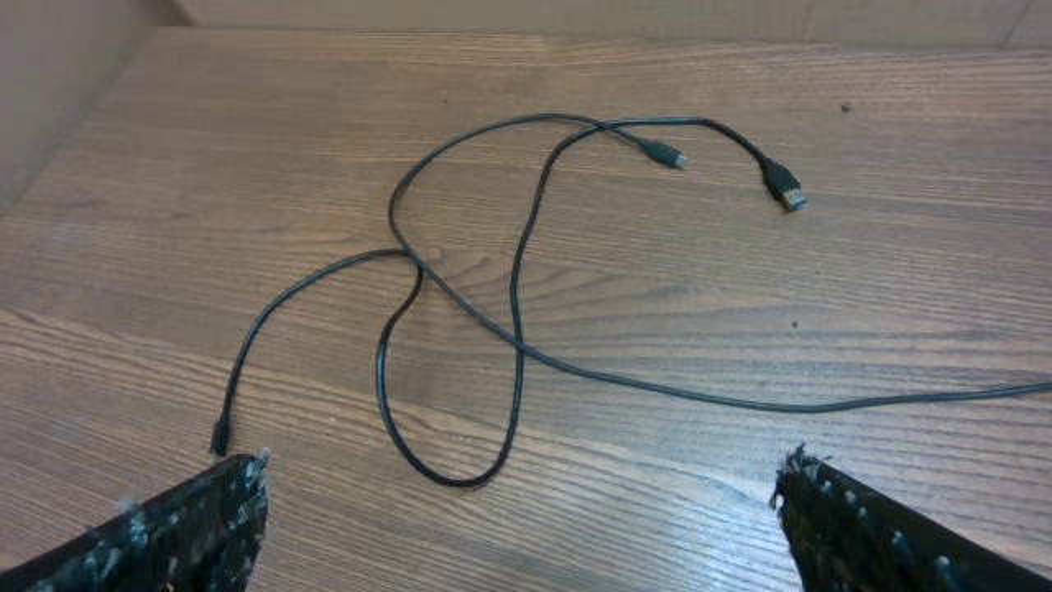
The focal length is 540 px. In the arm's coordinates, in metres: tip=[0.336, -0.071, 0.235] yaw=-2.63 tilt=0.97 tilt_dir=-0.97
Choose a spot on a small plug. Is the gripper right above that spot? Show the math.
Small plug: at (783, 186)
Where the gripper would land: (579, 561)
Gap right in the image ≈ 0.159 m
Gap up in the image ≈ 0.242 m
Image right, in the arm's axes = (cos(yaw), sin(yaw)) = (cos(-2.63), sin(-2.63)) = (-0.872, -0.490)
Image up, in the arm's axes = (-sin(yaw), cos(yaw)) = (0.490, -0.872)
Move = gap right × image right + gap up × image up = 0.159 × (-0.872, -0.490) + 0.242 × (0.490, -0.872) = (-0.020, -0.289) m
New position = tip + move = (0.336, -0.071) + (-0.020, -0.289) = (0.316, -0.360) m
Distance to move = √((-0.020)² + (-0.289)²) = 0.290 m
Lined up (within 0.02 m)? 0.290 ≥ 0.02, so no
